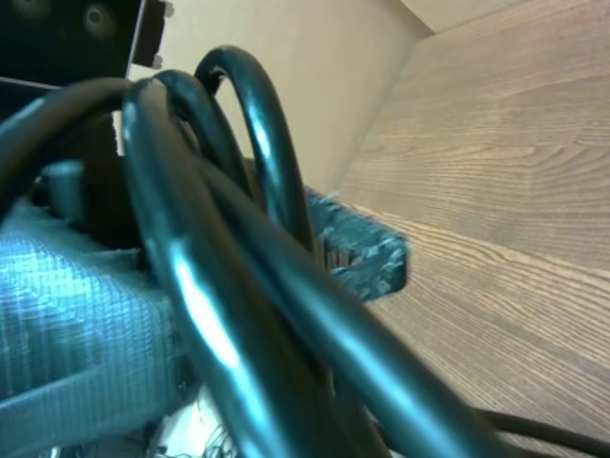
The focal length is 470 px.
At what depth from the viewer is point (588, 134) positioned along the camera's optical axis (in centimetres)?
46.4

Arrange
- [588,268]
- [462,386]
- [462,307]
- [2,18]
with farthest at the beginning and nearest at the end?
[462,307] → [462,386] → [588,268] → [2,18]

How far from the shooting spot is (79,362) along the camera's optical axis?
2.50 inches

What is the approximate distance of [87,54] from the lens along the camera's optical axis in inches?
5.39

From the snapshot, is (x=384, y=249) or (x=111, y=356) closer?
(x=111, y=356)

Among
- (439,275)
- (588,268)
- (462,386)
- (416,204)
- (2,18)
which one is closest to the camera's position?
(2,18)

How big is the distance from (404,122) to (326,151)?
0.589ft

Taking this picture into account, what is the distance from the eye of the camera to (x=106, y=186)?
13.6cm

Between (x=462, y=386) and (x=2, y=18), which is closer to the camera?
(x=2, y=18)

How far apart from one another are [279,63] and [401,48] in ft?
0.867

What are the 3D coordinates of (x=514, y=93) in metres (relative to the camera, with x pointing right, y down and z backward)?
(0.276, -0.177, -0.604)

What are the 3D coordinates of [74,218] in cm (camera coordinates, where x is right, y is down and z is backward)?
(-6.4, -0.3, -13.3)

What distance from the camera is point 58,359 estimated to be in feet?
0.211

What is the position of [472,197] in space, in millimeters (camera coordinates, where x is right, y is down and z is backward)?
(209, -40, -576)

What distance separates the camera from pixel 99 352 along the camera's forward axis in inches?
2.46

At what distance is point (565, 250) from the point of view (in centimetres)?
42.2

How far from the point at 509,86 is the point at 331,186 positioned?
0.425 m

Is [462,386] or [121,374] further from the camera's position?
[462,386]

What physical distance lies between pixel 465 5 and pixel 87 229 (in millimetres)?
829

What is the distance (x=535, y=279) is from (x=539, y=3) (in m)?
0.446

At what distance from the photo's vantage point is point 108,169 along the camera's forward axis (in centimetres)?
13.6

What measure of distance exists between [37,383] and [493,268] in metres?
0.487

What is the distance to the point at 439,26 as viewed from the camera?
0.891 meters
